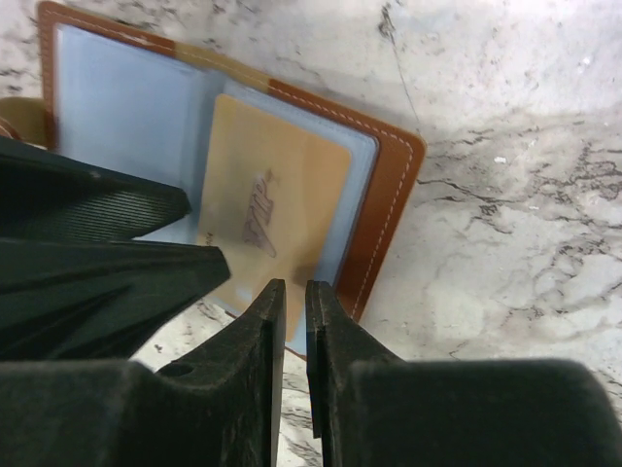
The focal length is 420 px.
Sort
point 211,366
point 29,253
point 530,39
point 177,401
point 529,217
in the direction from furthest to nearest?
1. point 529,217
2. point 530,39
3. point 29,253
4. point 211,366
5. point 177,401

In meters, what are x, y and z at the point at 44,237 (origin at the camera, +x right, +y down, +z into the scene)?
(-0.091, 0.002, 0.143)

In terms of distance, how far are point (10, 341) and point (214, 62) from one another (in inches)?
4.31

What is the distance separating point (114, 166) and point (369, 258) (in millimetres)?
111

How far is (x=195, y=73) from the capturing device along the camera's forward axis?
0.492ft

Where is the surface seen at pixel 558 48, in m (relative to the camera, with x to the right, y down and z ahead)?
(0.073, -0.055, 0.123)

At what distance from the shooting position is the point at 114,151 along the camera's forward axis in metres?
0.17

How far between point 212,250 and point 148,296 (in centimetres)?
2.4

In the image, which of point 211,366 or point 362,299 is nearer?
point 211,366

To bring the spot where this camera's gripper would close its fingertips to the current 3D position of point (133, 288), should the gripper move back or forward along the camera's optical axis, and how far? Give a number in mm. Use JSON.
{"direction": "back", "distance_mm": 28}

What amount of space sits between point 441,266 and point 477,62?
7.3 cm

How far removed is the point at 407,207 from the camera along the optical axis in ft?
0.52

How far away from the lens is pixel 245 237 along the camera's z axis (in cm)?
16.4

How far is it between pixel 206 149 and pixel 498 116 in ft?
0.34

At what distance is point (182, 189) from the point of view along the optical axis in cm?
16.4

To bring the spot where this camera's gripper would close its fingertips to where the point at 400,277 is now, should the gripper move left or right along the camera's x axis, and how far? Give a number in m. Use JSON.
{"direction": "right", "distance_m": 0.041}

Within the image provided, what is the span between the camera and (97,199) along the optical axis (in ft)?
0.47

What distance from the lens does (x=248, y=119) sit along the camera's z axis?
0.480ft

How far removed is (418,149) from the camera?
0.14 metres

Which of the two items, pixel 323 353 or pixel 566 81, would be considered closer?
pixel 323 353

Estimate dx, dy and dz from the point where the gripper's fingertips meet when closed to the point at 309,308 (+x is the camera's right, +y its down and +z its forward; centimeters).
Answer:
(0.4, 0.4, -2.1)

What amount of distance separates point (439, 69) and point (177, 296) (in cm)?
11.2

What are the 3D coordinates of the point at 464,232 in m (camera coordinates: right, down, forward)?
(0.057, -0.001, 0.155)

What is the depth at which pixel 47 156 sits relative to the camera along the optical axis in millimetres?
132

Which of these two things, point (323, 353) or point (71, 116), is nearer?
point (323, 353)

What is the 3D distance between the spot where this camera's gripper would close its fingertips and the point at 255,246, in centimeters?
2.6

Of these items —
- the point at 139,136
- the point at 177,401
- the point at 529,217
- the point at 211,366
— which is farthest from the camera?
the point at 139,136
